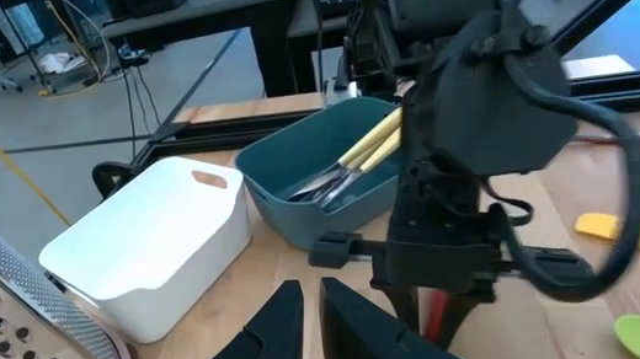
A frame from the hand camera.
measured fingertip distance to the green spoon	32 centimetres.
